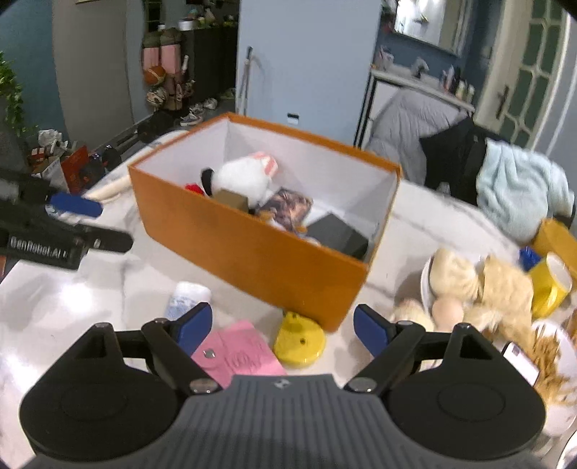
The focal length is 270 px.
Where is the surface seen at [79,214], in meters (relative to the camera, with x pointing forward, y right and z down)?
(0.203, -0.194, -0.028)

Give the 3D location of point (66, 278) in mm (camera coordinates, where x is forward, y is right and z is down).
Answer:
(288, -306, 48)

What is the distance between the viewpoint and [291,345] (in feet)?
0.829

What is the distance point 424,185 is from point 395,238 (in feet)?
1.679

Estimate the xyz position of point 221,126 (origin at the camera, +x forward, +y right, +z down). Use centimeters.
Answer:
(41.0, -10.4, -19.5)

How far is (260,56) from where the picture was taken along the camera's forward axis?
4.952 feet

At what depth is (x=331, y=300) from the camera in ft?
0.809

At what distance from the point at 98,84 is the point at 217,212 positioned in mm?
2397

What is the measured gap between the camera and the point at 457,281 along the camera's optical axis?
0.914 ft

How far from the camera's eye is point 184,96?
2366 mm

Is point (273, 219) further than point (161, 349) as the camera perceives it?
Yes

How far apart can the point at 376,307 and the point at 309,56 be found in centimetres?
171.7

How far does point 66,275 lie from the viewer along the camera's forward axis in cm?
29.2

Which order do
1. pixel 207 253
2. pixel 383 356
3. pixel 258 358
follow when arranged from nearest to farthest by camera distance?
pixel 383 356 → pixel 258 358 → pixel 207 253

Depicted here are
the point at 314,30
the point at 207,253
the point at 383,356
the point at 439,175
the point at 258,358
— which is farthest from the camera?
the point at 314,30

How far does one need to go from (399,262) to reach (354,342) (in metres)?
0.151

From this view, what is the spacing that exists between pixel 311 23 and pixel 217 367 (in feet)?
6.044

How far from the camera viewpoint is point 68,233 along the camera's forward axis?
0.128 meters

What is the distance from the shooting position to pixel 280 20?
129.9cm

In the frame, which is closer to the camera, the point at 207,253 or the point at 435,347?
the point at 435,347

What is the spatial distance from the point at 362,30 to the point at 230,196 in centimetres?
162.7

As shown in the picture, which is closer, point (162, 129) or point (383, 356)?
point (383, 356)

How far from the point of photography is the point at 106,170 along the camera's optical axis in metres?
1.680
